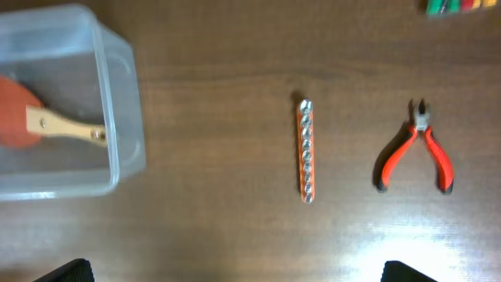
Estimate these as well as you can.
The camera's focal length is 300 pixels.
If the robot was trying to centre the pale wooden handle, did its aim overshoot to the right?
a: no
b: yes
b
To close the sideways distance to the orange blade, should the arm shift right or left as seen by the wrist camera?
a: right
b: left
b
